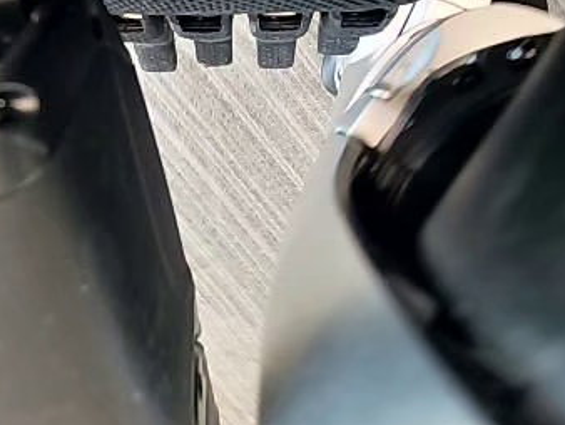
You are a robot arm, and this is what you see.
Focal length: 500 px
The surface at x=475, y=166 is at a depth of 8.5 cm.
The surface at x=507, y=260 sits 7.2 cm from the camera.
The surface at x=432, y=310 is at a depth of 8.0 cm.
